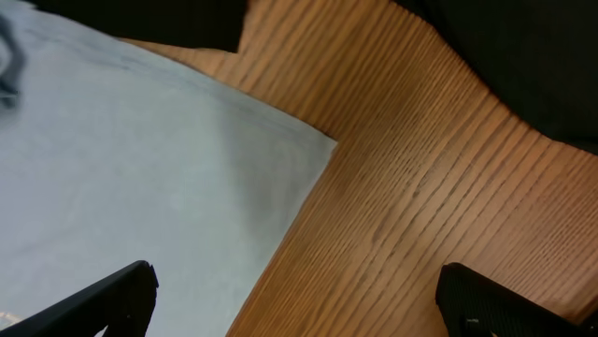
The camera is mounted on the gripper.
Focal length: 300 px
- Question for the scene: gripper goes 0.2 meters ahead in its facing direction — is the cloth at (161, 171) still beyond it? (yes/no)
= No.
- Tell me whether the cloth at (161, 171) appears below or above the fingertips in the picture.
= Above.
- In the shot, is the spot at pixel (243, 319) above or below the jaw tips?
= Below.
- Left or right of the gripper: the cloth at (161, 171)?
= left
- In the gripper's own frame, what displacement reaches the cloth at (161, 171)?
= Left 0.098 meters, down 0.022 meters, forward 0.125 meters.
